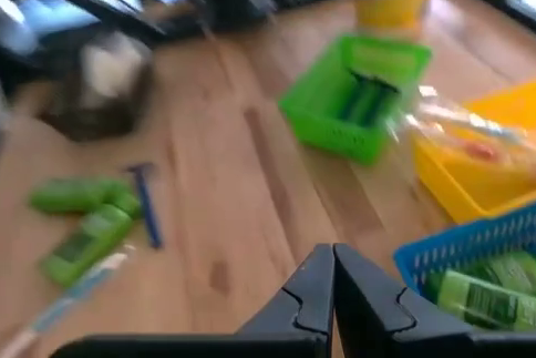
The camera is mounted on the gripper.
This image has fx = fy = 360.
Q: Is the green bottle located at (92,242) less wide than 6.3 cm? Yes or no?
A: yes
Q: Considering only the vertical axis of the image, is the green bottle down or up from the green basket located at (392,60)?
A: down
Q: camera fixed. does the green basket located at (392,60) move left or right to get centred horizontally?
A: left
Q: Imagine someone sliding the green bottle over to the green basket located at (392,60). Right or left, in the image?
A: right
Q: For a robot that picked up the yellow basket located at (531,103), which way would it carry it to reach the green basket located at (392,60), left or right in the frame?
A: left
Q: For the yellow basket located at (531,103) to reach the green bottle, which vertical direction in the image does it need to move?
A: down
